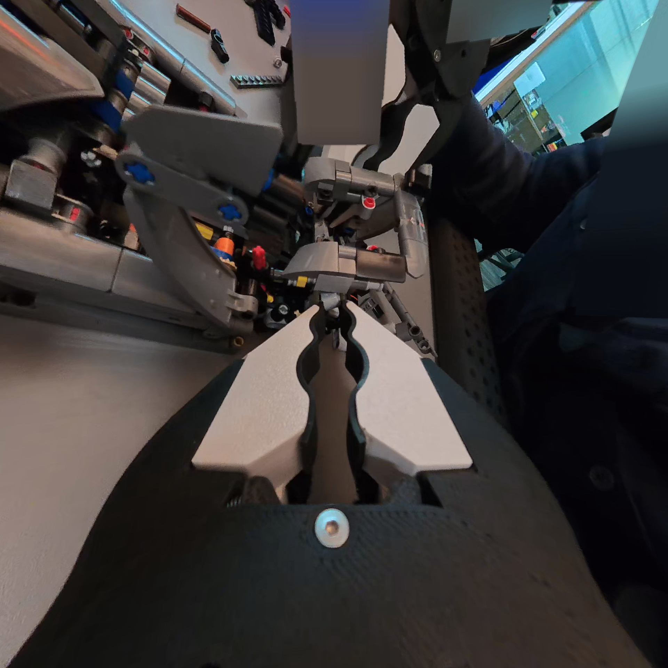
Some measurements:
The range from the camera to the point at (x=10, y=337) is 9.6 cm.
From where the picture was taken, the point at (x=426, y=110) is about 18.2 cm away.
Checking the point at (x=522, y=427) against the point at (x=233, y=521), the one with less depth is the point at (x=233, y=521).
A string stretched from the point at (x=522, y=427) to the point at (x=621, y=40) would measure 548.4 cm.
In camera coordinates, the point at (x=621, y=40) has a depth of 319.8 cm.
The estimated depth of the point at (x=194, y=388) from the camera is 12.7 cm.
The straight-line distance between the point at (x=426, y=110) and the point at (x=194, y=388) is 21.7 cm.
